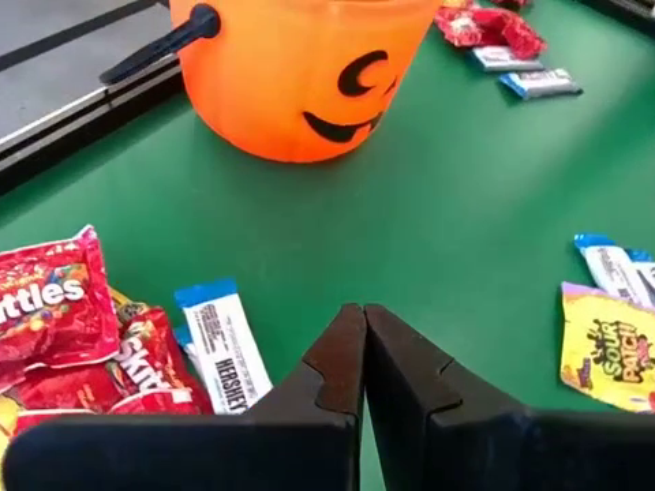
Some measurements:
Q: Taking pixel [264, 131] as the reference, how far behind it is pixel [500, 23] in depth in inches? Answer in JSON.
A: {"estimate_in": 7.2}
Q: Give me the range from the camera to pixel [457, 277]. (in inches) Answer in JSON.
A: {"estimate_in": 11.6}
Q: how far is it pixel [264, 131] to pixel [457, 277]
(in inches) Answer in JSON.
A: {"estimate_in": 6.2}
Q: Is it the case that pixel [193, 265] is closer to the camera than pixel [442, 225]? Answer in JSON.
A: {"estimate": true}
